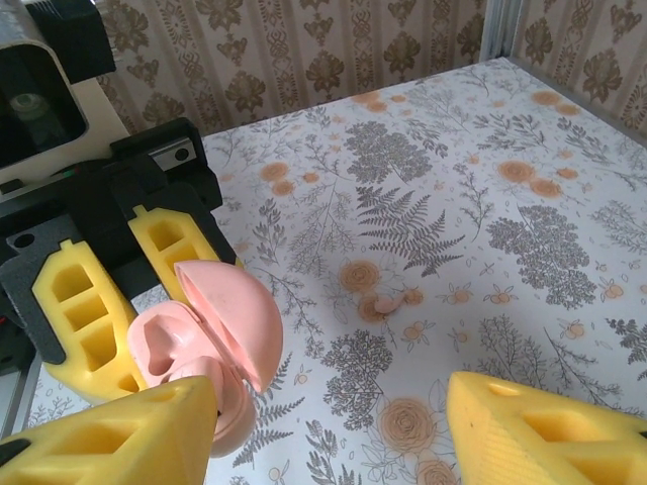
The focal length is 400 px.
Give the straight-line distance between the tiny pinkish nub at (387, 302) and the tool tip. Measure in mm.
275
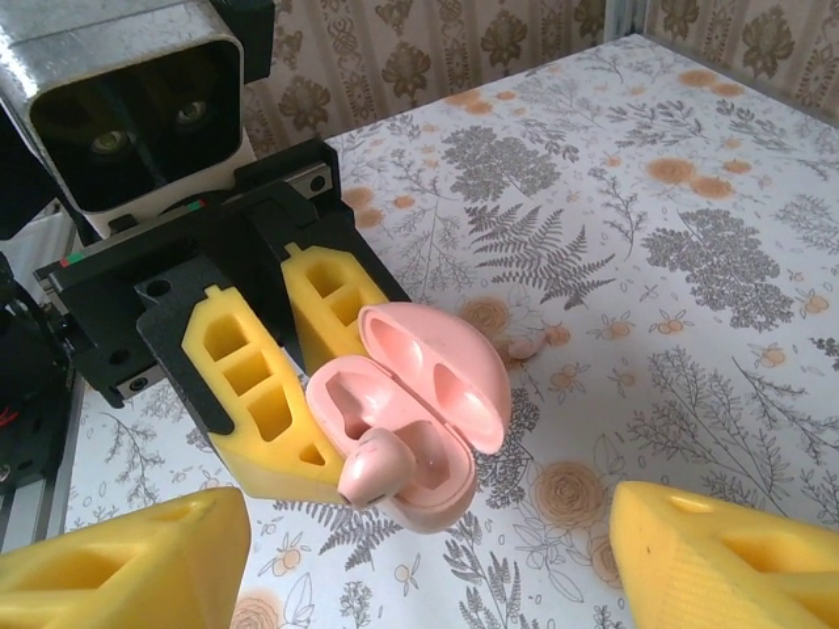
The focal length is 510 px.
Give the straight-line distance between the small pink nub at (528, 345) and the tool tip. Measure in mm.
281
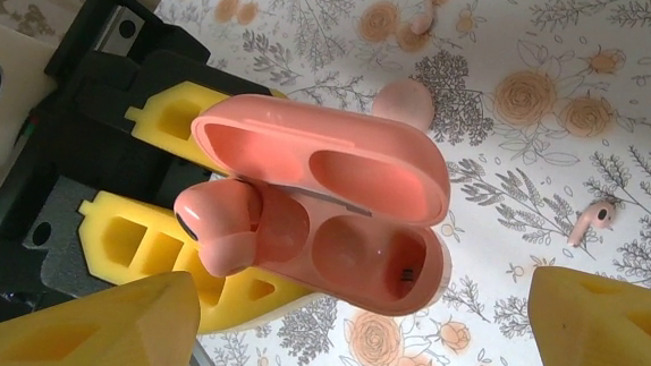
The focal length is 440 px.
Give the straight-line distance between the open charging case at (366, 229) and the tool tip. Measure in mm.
13
